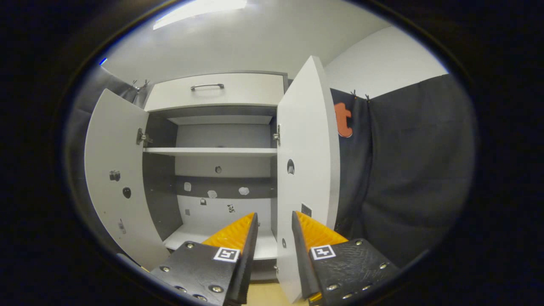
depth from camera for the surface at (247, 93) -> 38.6 cm.
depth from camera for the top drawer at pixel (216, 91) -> 36.6 cm.
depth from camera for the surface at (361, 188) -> 81.9 cm.
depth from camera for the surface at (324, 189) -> 15.2 cm.
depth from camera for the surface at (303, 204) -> 20.6 cm.
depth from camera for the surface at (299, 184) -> 22.4 cm.
